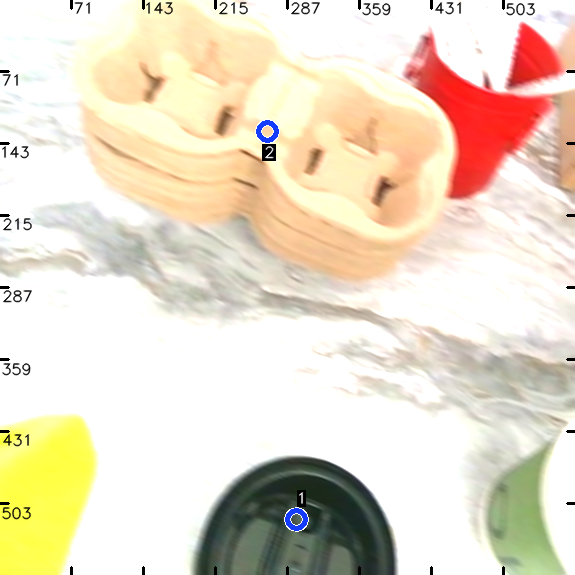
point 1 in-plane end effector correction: left by 3.3 cm, down by 16.8 cm
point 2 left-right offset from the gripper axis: left by 5.5 cm
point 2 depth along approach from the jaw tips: 23.0 cm
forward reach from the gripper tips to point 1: 11.4 cm
